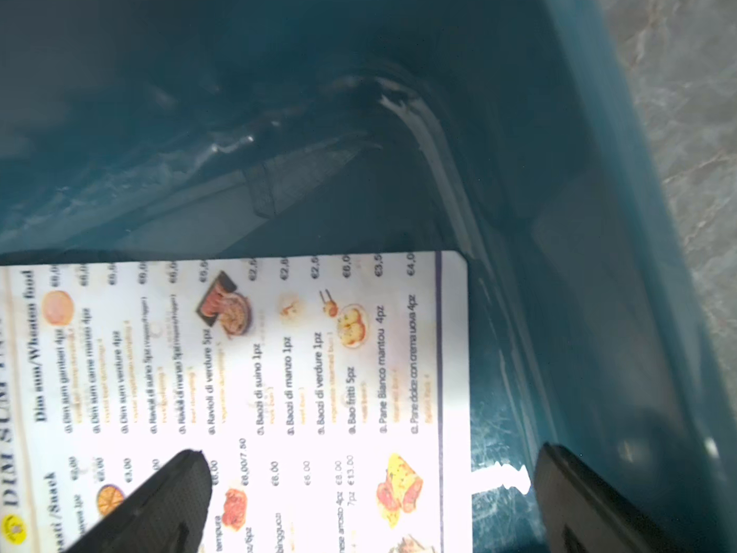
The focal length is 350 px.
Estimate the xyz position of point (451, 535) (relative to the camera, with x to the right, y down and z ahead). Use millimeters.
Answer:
(31, 90, 135)

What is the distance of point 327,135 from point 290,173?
0.061 feet

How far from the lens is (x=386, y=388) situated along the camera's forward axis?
13.4 cm

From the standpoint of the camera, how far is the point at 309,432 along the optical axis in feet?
0.453

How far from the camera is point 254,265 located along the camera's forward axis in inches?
5.30

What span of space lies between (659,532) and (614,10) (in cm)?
14.3

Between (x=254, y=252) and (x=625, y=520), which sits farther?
(x=254, y=252)

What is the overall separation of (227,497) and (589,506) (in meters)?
0.129

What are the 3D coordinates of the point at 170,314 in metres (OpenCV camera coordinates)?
(-0.077, 0.013, 0.139)

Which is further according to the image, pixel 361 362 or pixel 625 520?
pixel 361 362

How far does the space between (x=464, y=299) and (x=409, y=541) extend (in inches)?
3.50

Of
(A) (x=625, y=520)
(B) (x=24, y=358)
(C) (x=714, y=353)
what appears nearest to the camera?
(A) (x=625, y=520)

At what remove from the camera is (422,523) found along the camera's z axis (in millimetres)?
136

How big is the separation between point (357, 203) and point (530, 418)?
0.314 ft

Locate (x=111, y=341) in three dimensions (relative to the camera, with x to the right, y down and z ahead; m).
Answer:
(-0.102, 0.024, 0.142)

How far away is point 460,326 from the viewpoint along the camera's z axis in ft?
0.420

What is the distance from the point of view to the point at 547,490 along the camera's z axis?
0.092m

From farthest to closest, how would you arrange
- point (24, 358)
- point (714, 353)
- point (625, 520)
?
point (24, 358)
point (714, 353)
point (625, 520)

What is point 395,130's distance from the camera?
0.405 feet

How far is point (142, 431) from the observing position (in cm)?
14.5

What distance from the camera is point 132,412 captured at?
0.474 feet
